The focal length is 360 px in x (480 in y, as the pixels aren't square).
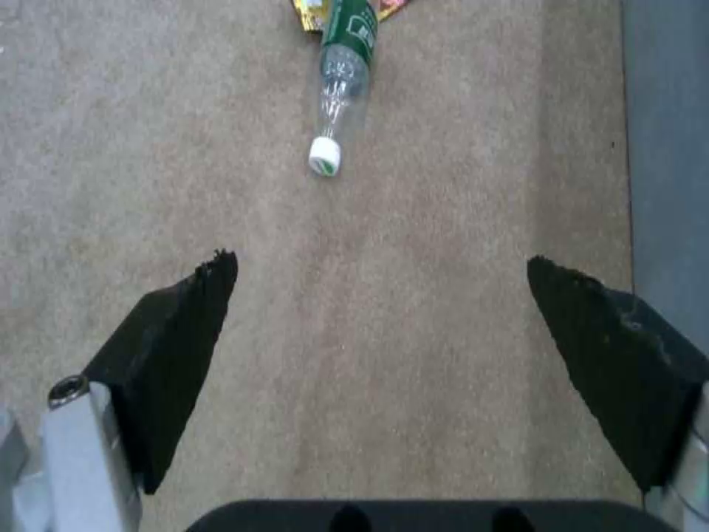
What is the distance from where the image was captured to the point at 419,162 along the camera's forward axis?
1.364ft

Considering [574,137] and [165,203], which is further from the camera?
[574,137]

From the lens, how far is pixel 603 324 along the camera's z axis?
91mm

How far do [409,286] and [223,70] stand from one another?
0.945 feet

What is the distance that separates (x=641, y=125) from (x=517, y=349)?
270mm

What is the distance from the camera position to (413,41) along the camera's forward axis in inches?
18.49

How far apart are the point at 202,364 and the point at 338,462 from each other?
24.2 centimetres

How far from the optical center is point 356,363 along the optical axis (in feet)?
1.125

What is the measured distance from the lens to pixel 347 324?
353mm

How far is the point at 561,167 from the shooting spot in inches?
17.18

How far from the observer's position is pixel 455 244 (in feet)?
1.282

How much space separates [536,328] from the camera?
1.225ft

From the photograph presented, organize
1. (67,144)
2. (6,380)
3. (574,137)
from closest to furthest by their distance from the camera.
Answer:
(6,380), (67,144), (574,137)

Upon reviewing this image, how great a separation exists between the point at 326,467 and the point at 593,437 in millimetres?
258

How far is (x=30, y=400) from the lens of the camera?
0.993 ft

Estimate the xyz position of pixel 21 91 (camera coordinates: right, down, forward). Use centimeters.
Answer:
(-35.9, -14.2, 38.5)

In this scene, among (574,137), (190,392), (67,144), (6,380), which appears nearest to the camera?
(190,392)

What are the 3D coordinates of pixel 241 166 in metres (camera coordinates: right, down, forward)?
(-0.123, -0.082, 0.389)

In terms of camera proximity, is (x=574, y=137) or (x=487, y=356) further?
(x=574, y=137)

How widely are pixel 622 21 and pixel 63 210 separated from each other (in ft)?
2.412

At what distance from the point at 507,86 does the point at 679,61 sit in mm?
168

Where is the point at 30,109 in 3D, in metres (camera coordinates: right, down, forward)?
(-0.345, -0.126, 0.380)
